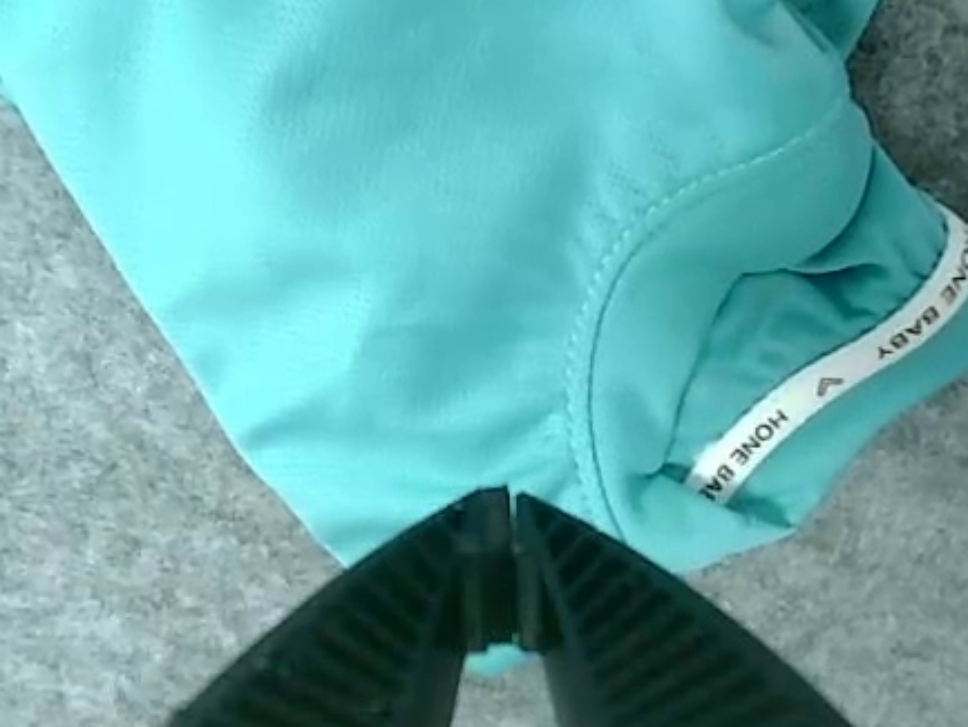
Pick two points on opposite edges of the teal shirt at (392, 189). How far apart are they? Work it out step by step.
Actual size ≈ 14.3 cm
Edges: (68, 189), (917, 189)
Size in the image = 917 - 68 = 849 px
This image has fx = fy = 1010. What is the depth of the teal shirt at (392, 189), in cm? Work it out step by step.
Distance = focal length × actual size / size in the image = 1010 × 14.3 / 849 = 17.0 cm
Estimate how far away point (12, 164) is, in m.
0.203
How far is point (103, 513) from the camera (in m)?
0.219
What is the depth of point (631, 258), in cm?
17.5
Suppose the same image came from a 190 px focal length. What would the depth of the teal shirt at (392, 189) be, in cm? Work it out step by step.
Distance = focal length × actual size / size in the image = 190 × 14.3 / 849 = 3.2 cm
